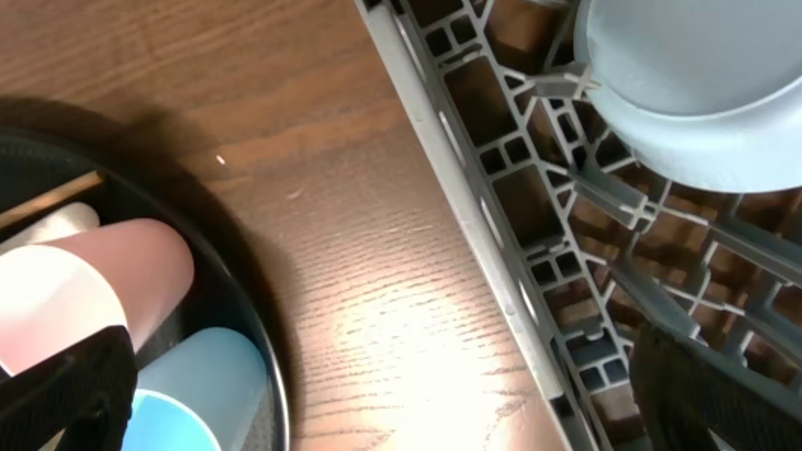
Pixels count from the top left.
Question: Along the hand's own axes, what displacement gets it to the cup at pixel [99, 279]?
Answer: Measured from the fingertips in the gripper's own frame, the cup at pixel [99, 279] lies 12.5 cm left, 5.5 cm down and 10.5 cm forward.

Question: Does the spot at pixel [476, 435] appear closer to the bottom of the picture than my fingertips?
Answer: Yes.

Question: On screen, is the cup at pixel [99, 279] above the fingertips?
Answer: Yes.

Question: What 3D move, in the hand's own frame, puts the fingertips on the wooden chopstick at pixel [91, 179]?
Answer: You'd move 17.3 cm left, 4.6 cm down and 19.2 cm forward.

